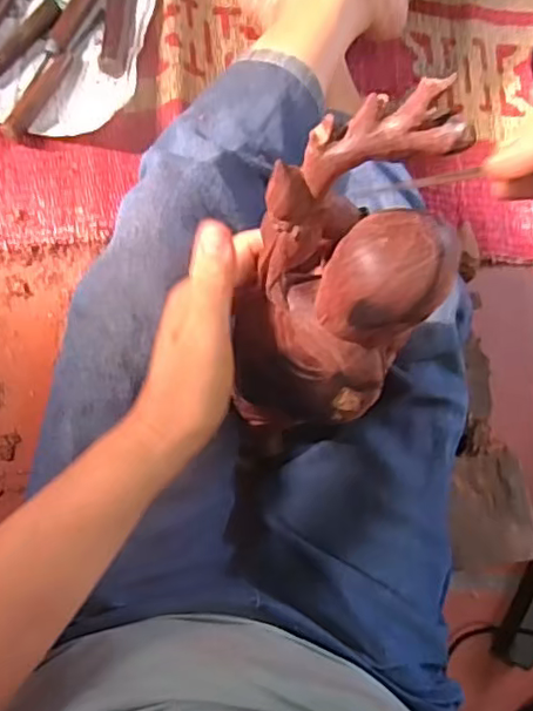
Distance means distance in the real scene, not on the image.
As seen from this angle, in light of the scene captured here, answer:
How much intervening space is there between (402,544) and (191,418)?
0.709 ft

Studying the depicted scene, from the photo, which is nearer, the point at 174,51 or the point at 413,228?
the point at 413,228

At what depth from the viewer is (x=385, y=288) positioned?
28.2 cm

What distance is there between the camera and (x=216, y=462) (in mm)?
466

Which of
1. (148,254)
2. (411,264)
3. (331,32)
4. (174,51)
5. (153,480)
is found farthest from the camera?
(174,51)

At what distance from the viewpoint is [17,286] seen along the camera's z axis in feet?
2.127

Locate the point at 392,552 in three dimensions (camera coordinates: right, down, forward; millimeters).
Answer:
(89, 142, 466)

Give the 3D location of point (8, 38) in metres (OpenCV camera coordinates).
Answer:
(-0.256, -0.306, 0.687)

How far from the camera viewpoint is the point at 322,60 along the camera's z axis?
611 millimetres

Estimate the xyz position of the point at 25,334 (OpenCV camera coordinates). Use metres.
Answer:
(-0.235, -0.016, 0.641)

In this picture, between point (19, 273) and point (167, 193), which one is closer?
point (167, 193)

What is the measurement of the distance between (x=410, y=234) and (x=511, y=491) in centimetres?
38.9

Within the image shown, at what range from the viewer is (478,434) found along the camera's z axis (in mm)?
609

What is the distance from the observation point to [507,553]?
582mm

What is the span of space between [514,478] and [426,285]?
1.240 feet

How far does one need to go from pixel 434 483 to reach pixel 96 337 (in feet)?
0.869

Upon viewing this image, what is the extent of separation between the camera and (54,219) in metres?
0.666

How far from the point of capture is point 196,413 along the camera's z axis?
0.331 meters

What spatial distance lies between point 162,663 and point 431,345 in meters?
0.294

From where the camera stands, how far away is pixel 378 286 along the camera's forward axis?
283 mm

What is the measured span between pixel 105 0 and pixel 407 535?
23.39 inches

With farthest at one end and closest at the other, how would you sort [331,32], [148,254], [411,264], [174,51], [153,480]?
1. [174,51]
2. [331,32]
3. [148,254]
4. [153,480]
5. [411,264]

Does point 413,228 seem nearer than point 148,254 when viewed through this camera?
Yes
